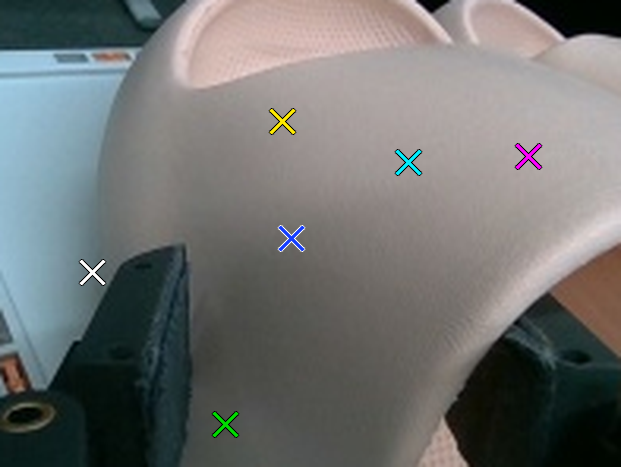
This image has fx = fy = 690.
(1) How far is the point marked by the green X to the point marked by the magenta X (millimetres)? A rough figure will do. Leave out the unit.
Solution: 54
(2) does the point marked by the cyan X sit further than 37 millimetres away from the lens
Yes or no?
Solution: yes
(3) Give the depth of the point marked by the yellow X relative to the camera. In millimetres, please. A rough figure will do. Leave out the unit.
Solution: 109
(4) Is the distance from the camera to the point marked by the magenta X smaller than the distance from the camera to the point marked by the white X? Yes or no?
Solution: yes
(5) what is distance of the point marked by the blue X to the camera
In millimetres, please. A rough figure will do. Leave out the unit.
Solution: 93
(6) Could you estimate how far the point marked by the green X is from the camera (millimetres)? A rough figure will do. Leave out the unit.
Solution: 97
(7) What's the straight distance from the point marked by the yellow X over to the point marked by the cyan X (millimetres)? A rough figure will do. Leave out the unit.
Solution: 27
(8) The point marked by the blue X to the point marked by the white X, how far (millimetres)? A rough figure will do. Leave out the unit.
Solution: 77
